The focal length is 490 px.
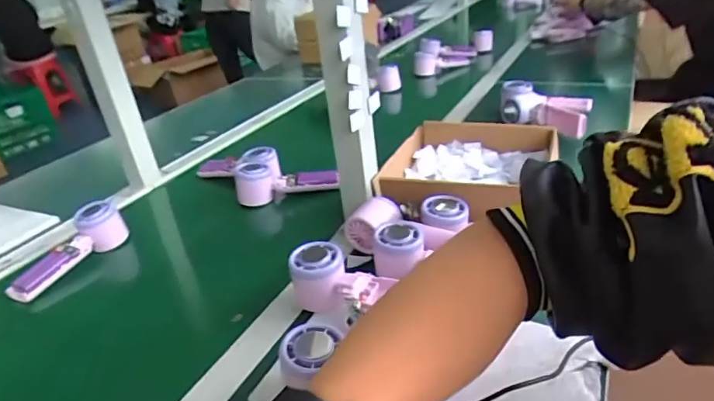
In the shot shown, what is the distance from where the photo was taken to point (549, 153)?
731 millimetres

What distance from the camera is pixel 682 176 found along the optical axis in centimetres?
23.2

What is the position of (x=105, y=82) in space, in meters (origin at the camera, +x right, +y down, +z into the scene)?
(-0.399, -0.188, 0.787)

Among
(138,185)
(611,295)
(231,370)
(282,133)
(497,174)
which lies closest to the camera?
(611,295)

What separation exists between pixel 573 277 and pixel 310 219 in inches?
20.42

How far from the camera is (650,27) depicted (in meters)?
1.694

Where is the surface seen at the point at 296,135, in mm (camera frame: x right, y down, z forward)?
(-153, -166, 1255)

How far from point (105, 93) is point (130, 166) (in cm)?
12.6

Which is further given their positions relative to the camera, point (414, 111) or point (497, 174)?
point (414, 111)

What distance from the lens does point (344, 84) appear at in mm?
579

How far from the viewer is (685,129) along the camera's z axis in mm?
244

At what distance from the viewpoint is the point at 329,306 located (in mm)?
500

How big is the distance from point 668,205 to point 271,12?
1.770 metres

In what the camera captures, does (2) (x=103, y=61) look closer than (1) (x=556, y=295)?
No

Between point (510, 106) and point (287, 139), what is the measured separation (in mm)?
569

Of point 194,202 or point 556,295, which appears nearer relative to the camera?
point 556,295

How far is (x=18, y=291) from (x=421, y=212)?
0.502m

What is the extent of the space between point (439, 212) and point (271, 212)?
31.4cm

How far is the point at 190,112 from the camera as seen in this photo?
5.220 feet

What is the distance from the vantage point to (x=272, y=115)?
1.180m

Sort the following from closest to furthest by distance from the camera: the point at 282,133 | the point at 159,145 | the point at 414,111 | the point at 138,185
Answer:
the point at 138,185 < the point at 282,133 < the point at 414,111 < the point at 159,145

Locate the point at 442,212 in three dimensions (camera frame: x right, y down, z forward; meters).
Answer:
(0.101, 0.015, 0.582)

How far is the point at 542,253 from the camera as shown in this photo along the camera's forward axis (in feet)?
0.953
